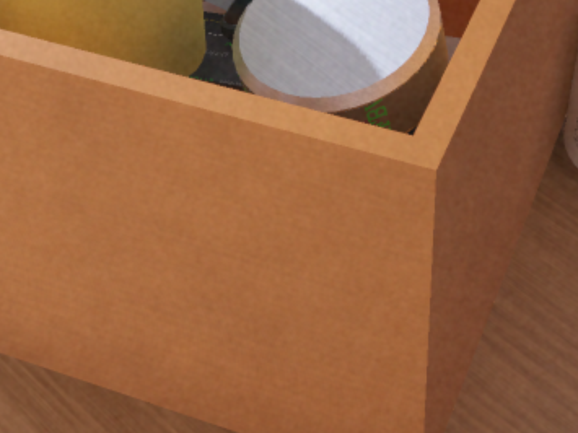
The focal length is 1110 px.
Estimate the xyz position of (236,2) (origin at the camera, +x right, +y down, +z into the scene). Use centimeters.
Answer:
(-2.5, -10.2, 54.0)

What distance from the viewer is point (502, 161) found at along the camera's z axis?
0.468 m

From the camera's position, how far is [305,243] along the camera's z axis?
0.398 meters

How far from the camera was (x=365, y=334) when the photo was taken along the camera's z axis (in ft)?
1.400

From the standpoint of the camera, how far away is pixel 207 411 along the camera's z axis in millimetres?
533

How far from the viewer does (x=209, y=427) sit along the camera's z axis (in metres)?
0.540

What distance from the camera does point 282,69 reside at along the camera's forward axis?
17.22 inches

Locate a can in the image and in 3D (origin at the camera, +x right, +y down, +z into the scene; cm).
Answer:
(345, 41), at (2.2, -6.8, 43.8)

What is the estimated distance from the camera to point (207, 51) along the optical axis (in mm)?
519

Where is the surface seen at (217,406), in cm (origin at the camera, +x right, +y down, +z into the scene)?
(-3.4, 9.0, 52.5)

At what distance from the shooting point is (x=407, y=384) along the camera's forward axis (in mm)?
442
